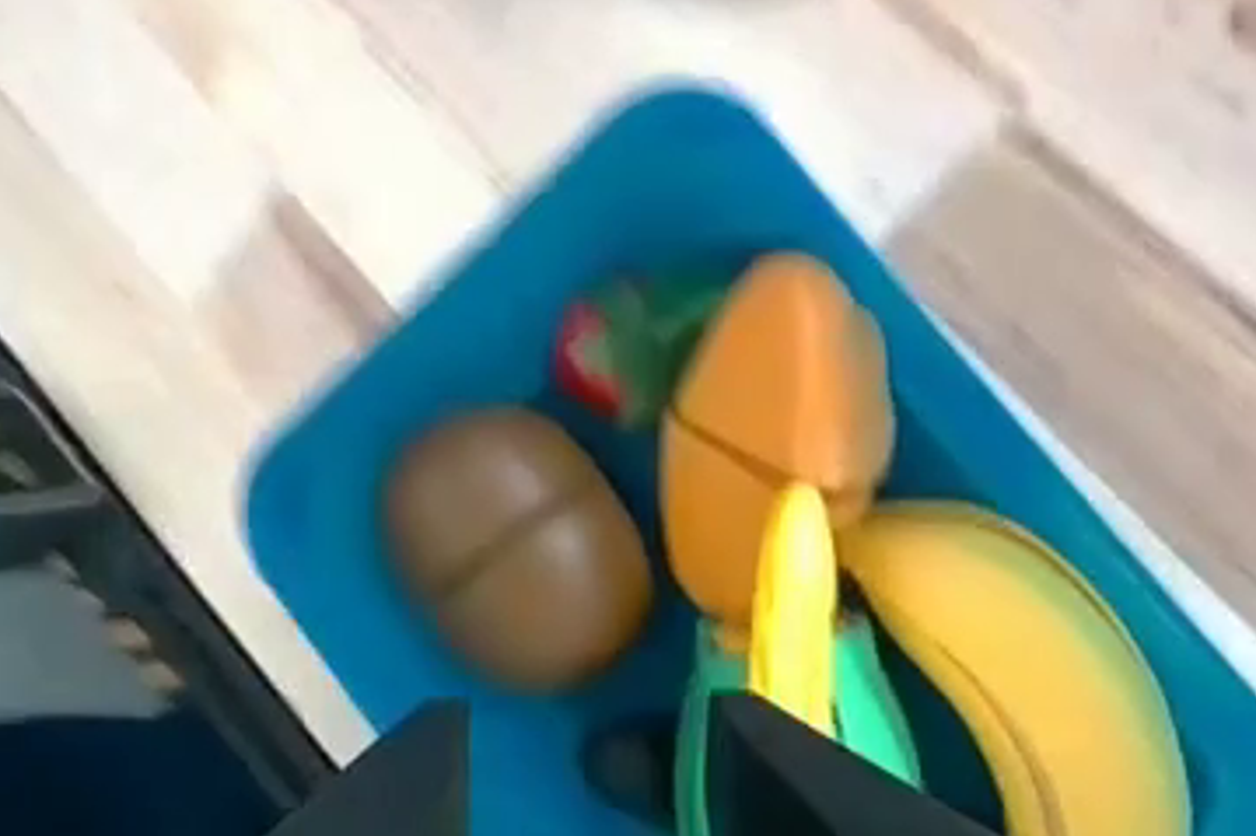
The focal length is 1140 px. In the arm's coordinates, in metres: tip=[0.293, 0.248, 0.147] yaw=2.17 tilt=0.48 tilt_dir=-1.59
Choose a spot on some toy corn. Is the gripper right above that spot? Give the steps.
Toy corn: at (788, 596)
Going straight down, the gripper lands at: (779, 599)
Gap right in the image ≈ 0.002 m
Gap up in the image ≈ 0.001 m
Image right, in the arm's axes = (cos(yaw), sin(yaw)) = (cos(2.17), sin(2.17)) = (-0.564, 0.826)
Image up, in the arm's axes = (-sin(yaw), cos(yaw)) = (-0.826, -0.564)
Move = gap right · image right + gap up · image up = 0.002 · (-0.564, 0.826) + 0.001 · (-0.826, -0.564) = (-0.002, 0.001) m
Target = tip + move = (0.293, 0.248) + (-0.002, 0.001) = (0.291, 0.249) m
Length of the move = √((-0.002)² + 0.001²) = 0.002 m
Lined up (within 0.02 m)? 0.002 < 0.02, so yes
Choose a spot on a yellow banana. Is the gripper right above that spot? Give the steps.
Yellow banana: at (1051, 701)
Going straight down, the gripper lands at: (779, 599)
Gap right in the image ≈ 0.047 m
Gap up in the image ≈ -0.019 m
Image right, in the arm's axes = (cos(yaw), sin(yaw)) = (cos(2.17), sin(2.17)) = (-0.564, 0.826)
Image up, in the arm's axes = (-sin(yaw), cos(yaw)) = (-0.826, -0.564)
Move = gap right · image right + gap up · image up = 0.047 · (-0.564, 0.826) + (-0.019) · (-0.826, -0.564) = (-0.011, 0.050) m
Target = tip + move = (0.293, 0.248) + (-0.011, 0.050) = (0.282, 0.298) m
Length of the move = √((-0.011)² + 0.050²) = 0.051 m
Lined up (within 0.02 m)? 0.051 ≥ 0.02, so no
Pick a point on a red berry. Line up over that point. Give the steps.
Red berry: at (586, 351)
Going straight down, the gripper lands at: (779, 599)
Gap right in the image ≈ -0.042 m
Gap up in the image ≈ 0.047 m
Image right, in the arm's axes = (cos(yaw), sin(yaw)) = (cos(2.17), sin(2.17)) = (-0.564, 0.826)
Image up, in the arm's axes = (-sin(yaw), cos(yaw)) = (-0.826, -0.564)
Move = gap right · image right + gap up · image up = -0.042 · (-0.564, 0.826) + 0.047 · (-0.826, -0.564) = (-0.015, -0.061) m
Target = tip + move = (0.293, 0.248) + (-0.015, -0.061) = (0.278, 0.187) m
Length of the move = √((-0.015)² + (-0.061)²) = 0.063 m
Lined up already (within 0.02 m)? 0.063 ≥ 0.02, so no
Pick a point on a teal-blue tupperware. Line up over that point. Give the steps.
Teal-blue tupperware: at (404, 438)
Going straight down, the gripper lands at: (779, 599)
Gap right in the image ≈ -0.078 m
Gap up in the image ≈ 0.029 m
Image right, in the arm's axes = (cos(yaw), sin(yaw)) = (cos(2.17), sin(2.17)) = (-0.564, 0.826)
Image up, in the arm's axes = (-sin(yaw), cos(yaw)) = (-0.826, -0.564)
Move = gap right · image right + gap up · image up = -0.078 · (-0.564, 0.826) + 0.029 · (-0.826, -0.564) = (0.020, -0.081) m
Target = tip + move = (0.293, 0.248) + (0.020, -0.081) = (0.313, 0.167) m
Length of the move = √(0.020² + (-0.081)²) = 0.083 m
Lined up already (within 0.02 m)? 0.083 ≥ 0.02, so no
